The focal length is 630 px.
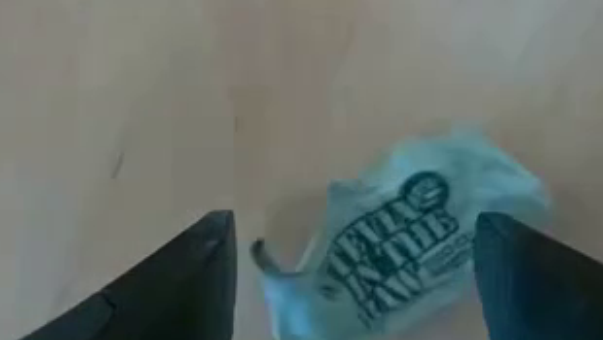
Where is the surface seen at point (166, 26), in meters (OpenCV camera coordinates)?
(-0.024, -0.025, 0.109)

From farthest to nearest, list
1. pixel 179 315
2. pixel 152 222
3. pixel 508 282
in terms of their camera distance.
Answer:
pixel 152 222
pixel 508 282
pixel 179 315

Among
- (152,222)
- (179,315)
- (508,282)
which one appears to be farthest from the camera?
(152,222)

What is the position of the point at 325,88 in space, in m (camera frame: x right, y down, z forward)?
(0.004, -0.015, 0.111)

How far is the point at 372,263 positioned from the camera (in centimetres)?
11.0

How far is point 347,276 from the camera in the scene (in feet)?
0.365

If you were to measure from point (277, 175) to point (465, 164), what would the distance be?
33mm

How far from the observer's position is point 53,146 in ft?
0.374

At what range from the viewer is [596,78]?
11.0cm

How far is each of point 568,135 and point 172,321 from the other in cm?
7.8

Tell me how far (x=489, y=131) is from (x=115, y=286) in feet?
0.228

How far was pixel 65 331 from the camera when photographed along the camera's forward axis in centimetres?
6.6

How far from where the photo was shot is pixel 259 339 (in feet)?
0.396

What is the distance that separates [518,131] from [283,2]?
48 millimetres

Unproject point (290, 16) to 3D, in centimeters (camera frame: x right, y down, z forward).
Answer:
(-0.2, -2.7, 10.9)

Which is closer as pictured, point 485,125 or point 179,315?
point 179,315

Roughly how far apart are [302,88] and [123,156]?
3.5 cm

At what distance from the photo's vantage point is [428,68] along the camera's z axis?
110 millimetres

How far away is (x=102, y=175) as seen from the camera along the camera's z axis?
0.377 ft

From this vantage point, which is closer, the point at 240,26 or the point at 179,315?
the point at 179,315

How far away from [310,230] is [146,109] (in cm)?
3.7

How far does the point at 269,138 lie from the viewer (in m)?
0.113

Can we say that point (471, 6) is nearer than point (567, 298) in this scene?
No
